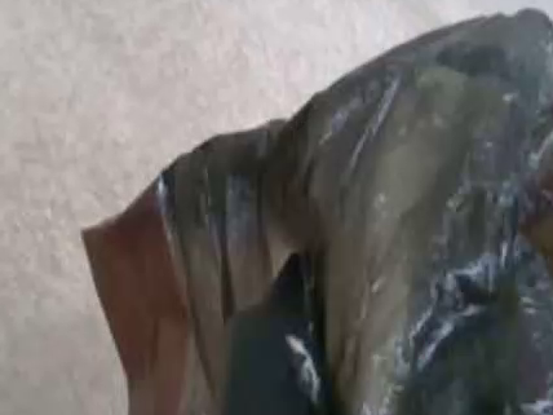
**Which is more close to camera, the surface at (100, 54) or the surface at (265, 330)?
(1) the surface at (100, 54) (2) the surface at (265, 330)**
(2)

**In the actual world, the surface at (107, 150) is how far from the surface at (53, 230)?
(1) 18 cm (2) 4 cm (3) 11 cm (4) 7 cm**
(4)

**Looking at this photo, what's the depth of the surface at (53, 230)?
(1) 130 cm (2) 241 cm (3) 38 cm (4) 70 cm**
(3)

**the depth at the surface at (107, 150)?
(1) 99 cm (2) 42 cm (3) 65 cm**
(2)

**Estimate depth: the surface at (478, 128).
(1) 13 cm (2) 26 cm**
(1)

